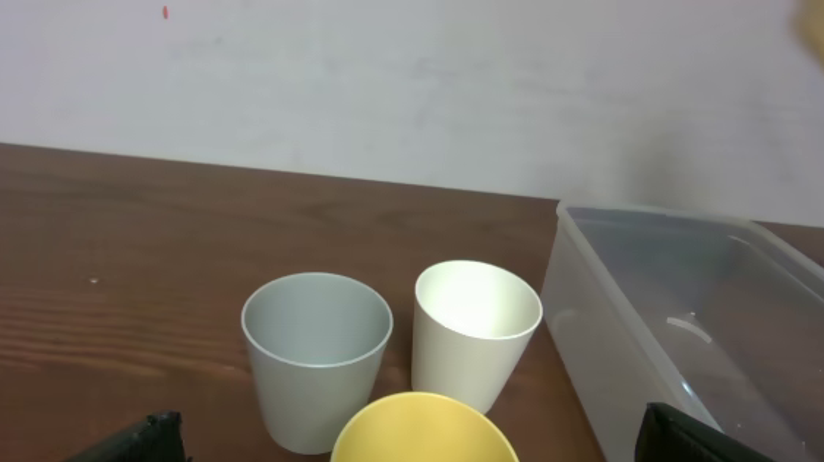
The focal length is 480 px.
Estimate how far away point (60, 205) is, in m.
0.463
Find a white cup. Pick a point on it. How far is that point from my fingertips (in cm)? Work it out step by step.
Where the fingertips would meet: at (397, 432), depth ~ 9.5 cm
White cup: at (477, 304), depth ~ 32.1 cm
Ahead = object depth - fingertip depth = 32.1 - 9.5 = 22.6 cm
Right of the fingertips ~ 5.2 cm
Down from the fingertips ~ -0.6 cm
Straight-line distance = sqrt(ahead**2 + right**2 + down**2) = sqrt(22.6**2 + 5.2**2 + (-0.6)**2) = 23.2 cm
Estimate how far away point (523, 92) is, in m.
0.549
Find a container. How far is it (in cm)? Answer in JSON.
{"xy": [701, 320], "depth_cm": 42.5}
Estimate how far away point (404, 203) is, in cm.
56.6
